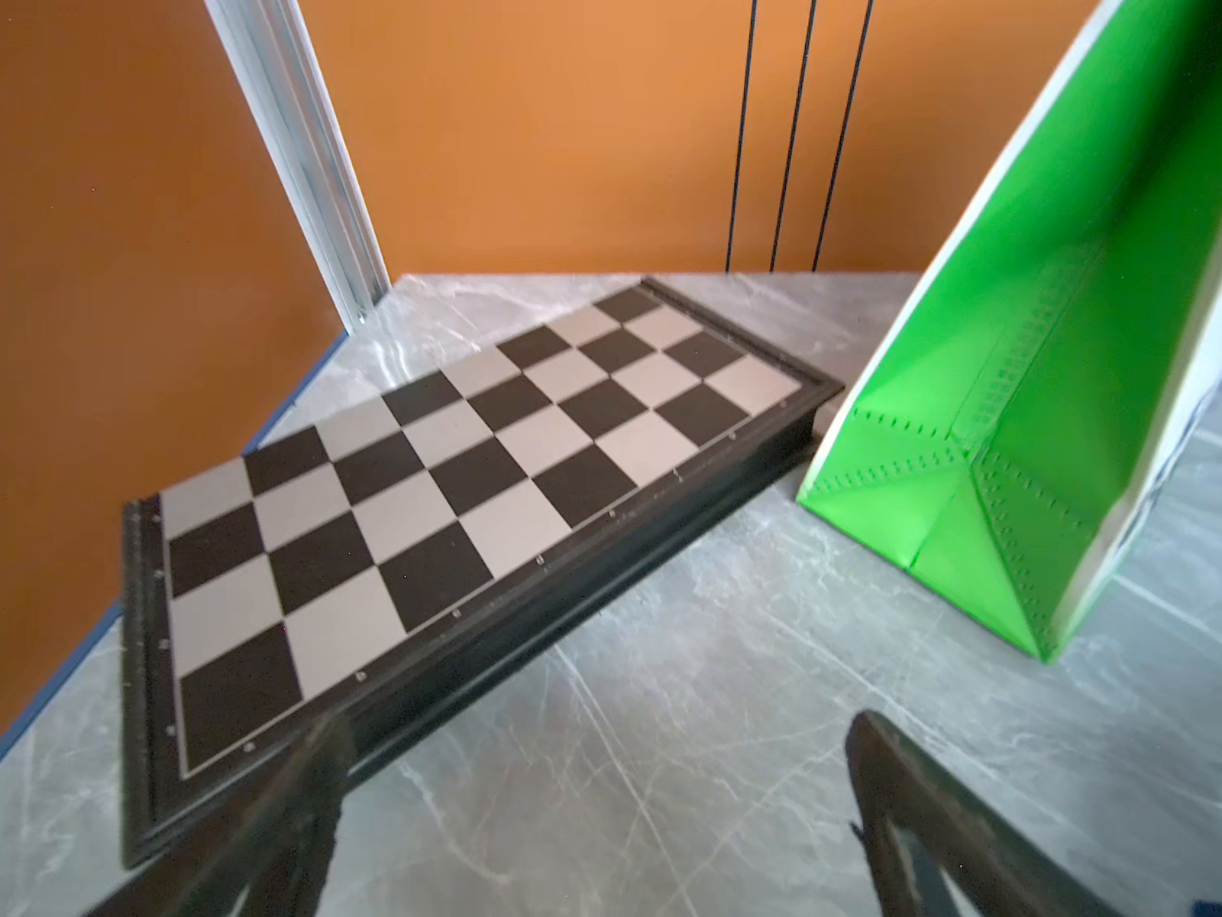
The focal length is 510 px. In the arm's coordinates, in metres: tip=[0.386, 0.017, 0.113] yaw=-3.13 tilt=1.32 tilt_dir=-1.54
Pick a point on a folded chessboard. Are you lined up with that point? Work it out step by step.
Folded chessboard: pixel (441, 477)
Where the gripper would land if it went straight down: (617, 881)
Offset right in the picture ≈ -0.077 m
Offset up in the picture ≈ 0.133 m
Picture right, in the arm's axes = (cos(yaw), sin(yaw)) = (cos(-3.13), sin(-3.13)) = (-1.000, -0.012)
Picture up, in the arm's axes = (-sin(yaw), cos(yaw)) = (0.012, -1.000)
Move = offset right × picture right + offset up × picture up = -0.077 × (-1.000, -0.012) + 0.133 × (0.012, -1.000) = (0.079, -0.132) m
New position = tip + move = (0.386, 0.017) + (0.079, -0.132) = (0.465, -0.115) m
Length of the move = √(0.079² + (-0.132)²) = 0.154 m
Lined up (within 0.02 m)? 0.154 ≥ 0.02, so no
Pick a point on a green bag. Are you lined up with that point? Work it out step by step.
Green bag: pixel (1034, 356)
Where the gripper would land if it went straight down: (617, 881)
Offset right in the picture ≈ 0.151 m
Offset up in the picture ≈ 0.117 m
Picture right, in the arm's axes = (cos(yaw), sin(yaw)) = (cos(-3.13), sin(-3.13)) = (-1.000, -0.012)
Picture up, in the arm's axes = (-sin(yaw), cos(yaw)) = (0.012, -1.000)
Move = offset right × picture right + offset up × picture up = 0.151 × (-1.000, -0.012) + 0.117 × (0.012, -1.000) = (-0.150, -0.119) m
New position = tip + move = (0.386, 0.017) + (-0.150, -0.119) = (0.236, -0.102) m
Length of the move = √((-0.150)² + (-0.119)²) = 0.191 m
Lined up (within 0.02 m)? 0.191 ≥ 0.02, so no
